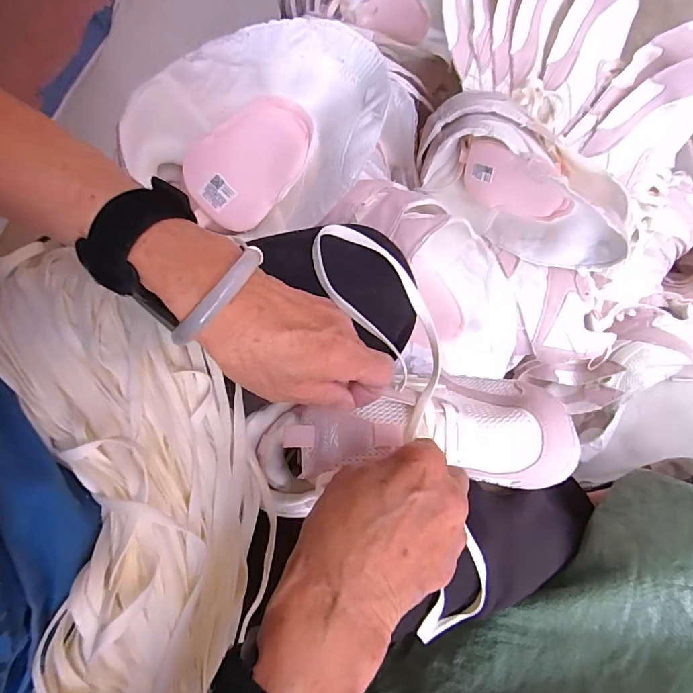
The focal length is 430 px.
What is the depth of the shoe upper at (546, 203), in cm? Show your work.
Edges: (429, 117), (620, 262)
Real size ≈ 26.3 cm
Size in pixels = √((620 − 429)² + (262 − 117)²) = 240 px
Depth = focal length × real size / size in pixels = 430 × 26.3 / 240 = 47.1 cm
